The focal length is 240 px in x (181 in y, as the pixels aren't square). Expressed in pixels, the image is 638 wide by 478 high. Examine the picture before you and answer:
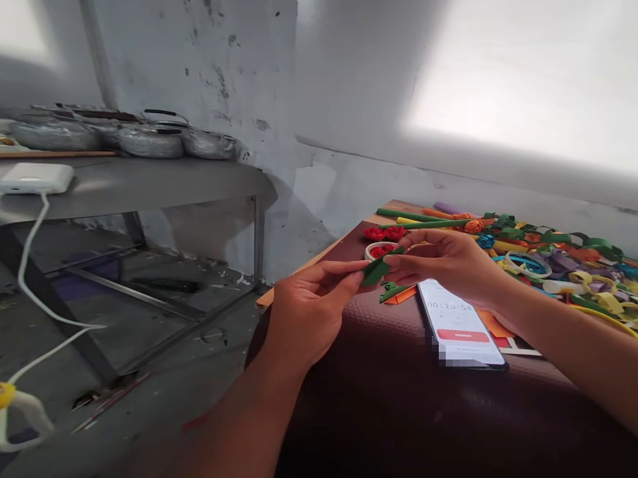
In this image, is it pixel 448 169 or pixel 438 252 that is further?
pixel 448 169

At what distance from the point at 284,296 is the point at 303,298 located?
0.057 feet

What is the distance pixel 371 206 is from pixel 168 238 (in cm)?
123.5

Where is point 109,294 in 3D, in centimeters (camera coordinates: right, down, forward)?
(-88.8, 31.8, 139.4)

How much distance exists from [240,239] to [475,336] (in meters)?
1.200

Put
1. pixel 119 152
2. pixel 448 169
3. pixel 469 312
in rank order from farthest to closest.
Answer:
pixel 119 152
pixel 448 169
pixel 469 312

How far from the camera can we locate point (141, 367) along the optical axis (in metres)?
1.067

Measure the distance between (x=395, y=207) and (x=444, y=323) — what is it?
497mm

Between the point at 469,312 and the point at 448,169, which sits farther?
the point at 448,169

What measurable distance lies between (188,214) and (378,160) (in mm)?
1030

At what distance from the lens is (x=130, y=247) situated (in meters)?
1.765

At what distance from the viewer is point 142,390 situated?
1004mm

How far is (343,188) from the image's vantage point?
2.782 ft

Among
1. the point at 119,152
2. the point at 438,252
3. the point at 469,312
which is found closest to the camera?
the point at 438,252

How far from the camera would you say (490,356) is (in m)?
0.224

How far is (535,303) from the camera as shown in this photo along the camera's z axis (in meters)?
0.175

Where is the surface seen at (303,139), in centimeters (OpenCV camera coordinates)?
(-4.5, -42.9, 81.5)

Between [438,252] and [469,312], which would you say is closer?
[438,252]

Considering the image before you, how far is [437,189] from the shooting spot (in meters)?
0.680

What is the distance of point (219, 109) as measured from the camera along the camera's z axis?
93.5 centimetres

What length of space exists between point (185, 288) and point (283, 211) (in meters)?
0.753

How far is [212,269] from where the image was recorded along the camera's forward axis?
1554 mm

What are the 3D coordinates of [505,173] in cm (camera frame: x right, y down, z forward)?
(51.7, -24.7, 56.7)
